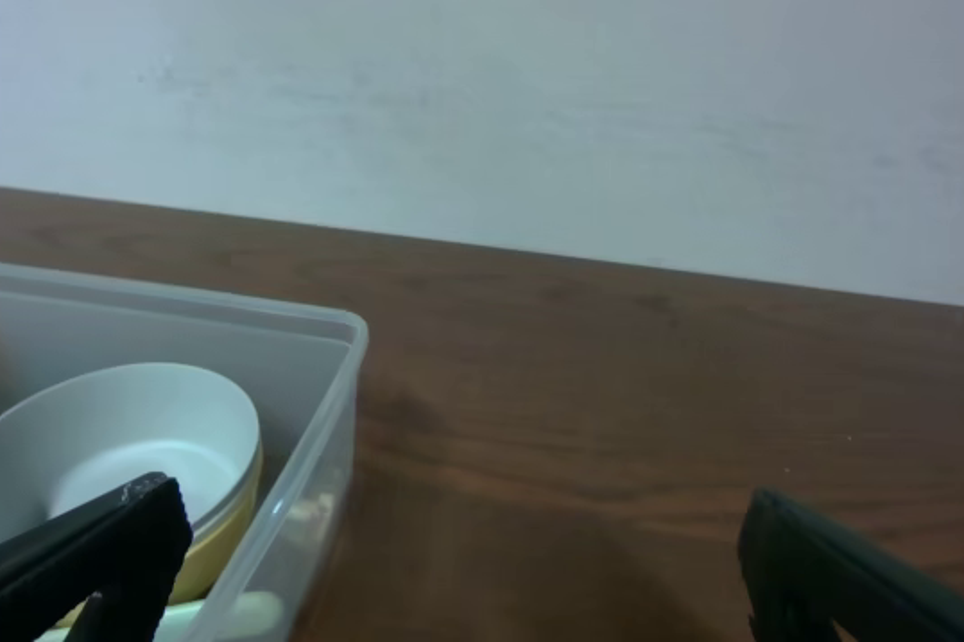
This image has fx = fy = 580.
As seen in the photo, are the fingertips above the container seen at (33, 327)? No.
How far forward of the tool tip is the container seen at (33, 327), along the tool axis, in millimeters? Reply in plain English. Only counting the approach direction, the container seen at (33, 327) is forward of the fingertip plane by 211 millimeters.
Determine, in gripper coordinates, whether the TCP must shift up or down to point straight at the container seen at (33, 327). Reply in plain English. In the gripper frame, the vertical direction toward the container seen at (33, 327) is down.
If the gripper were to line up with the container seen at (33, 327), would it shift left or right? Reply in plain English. For alignment with the container seen at (33, 327), the direction of travel is left.
